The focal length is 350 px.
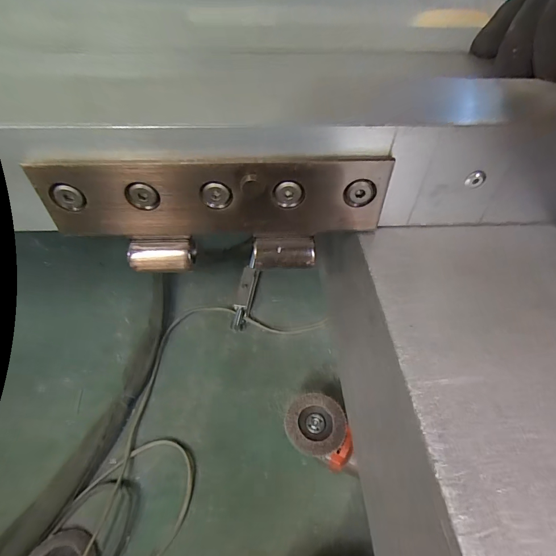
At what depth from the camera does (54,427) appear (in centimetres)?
64.4

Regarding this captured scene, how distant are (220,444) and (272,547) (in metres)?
0.173

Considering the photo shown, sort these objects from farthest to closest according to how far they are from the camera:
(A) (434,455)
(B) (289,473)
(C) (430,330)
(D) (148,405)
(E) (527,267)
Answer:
(D) (148,405), (B) (289,473), (E) (527,267), (C) (430,330), (A) (434,455)

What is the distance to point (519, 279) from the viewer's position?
0.155m

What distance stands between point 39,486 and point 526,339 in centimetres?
75.1

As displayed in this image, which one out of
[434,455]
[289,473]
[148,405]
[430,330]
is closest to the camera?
[434,455]

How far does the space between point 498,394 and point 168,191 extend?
0.147m

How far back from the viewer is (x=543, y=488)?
0.101 metres

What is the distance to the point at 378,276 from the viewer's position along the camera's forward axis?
15.5 cm

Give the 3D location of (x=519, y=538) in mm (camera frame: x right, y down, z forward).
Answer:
(64, 69, 93)

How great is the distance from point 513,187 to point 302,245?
3.92 inches

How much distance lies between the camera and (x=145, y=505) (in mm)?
564

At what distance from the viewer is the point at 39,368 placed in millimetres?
707

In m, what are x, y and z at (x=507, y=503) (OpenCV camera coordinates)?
(0.064, 0.063, 0.098)

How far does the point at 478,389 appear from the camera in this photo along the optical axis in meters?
0.120

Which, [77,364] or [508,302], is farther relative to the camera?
[77,364]

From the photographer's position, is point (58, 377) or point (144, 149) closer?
point (144, 149)

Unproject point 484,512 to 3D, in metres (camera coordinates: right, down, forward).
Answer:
(0.057, 0.064, 0.097)

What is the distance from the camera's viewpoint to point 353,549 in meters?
0.521

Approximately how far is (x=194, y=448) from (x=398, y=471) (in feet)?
1.861

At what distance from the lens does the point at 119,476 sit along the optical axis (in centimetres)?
58.6

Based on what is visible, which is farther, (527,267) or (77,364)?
(77,364)
